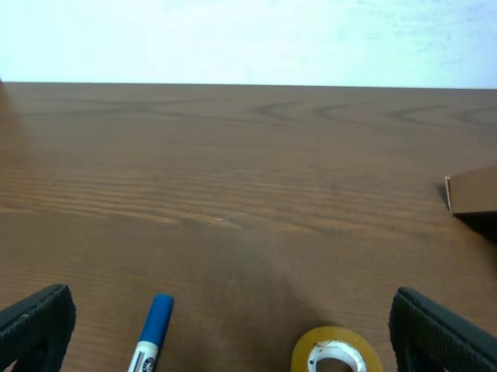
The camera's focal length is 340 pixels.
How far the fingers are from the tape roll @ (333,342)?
about 0.158 m

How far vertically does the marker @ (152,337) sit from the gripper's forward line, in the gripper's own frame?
down 0.123 m

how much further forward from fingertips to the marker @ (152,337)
about 0.091 m

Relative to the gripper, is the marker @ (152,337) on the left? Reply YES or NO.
YES

